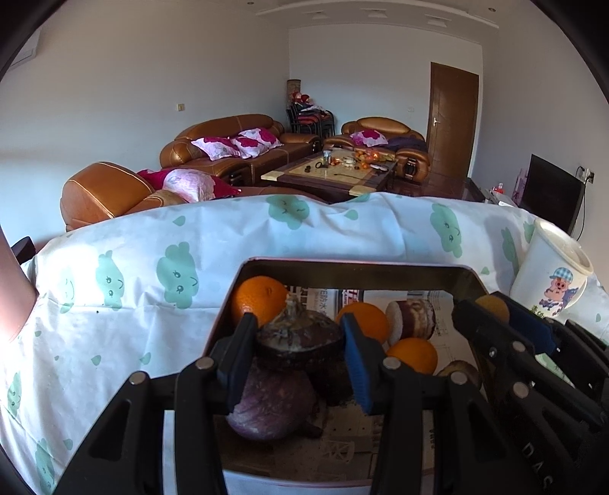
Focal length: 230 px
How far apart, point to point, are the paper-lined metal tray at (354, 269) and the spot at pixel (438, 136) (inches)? About 171 inches
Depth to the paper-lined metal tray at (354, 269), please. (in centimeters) About 18 centimeters
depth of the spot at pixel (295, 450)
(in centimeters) About 10 centimeters
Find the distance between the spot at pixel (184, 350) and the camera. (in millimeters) About 159 millimeters
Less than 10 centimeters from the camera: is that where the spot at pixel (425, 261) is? Nope
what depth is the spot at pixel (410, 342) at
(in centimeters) About 13 centimeters
